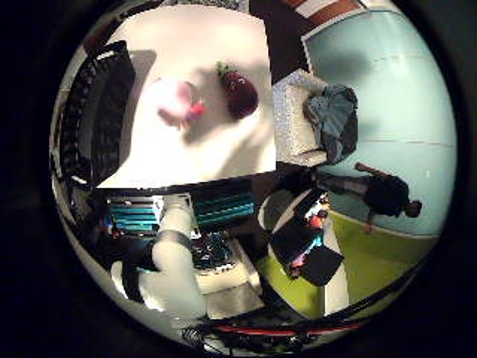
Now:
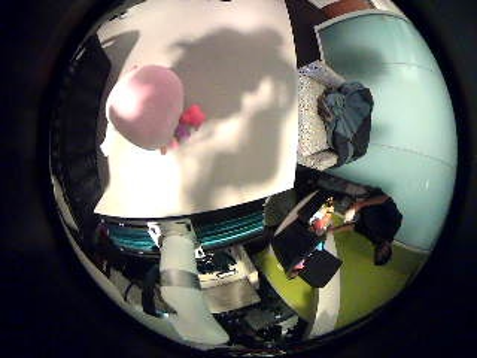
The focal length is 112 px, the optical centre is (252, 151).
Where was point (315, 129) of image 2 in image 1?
[302, 130]
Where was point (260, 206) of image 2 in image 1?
[250, 188]
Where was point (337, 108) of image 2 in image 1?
[322, 109]
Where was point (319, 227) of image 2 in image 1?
[316, 222]
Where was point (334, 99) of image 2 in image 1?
[318, 102]
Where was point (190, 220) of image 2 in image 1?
[190, 194]
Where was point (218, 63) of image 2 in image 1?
[213, 78]
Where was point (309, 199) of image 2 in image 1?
[303, 196]
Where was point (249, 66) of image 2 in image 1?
hidden
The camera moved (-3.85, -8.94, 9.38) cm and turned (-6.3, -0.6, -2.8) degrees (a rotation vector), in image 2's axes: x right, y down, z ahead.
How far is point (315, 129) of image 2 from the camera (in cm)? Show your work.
Same point in image 1: (302, 130)
Lens distortion: too large to triangulate
Depth ≈ 84.4 cm
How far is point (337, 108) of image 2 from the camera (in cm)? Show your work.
Same point in image 1: (322, 109)
Lens distortion: too large to triangulate
Depth ≈ 77.3 cm
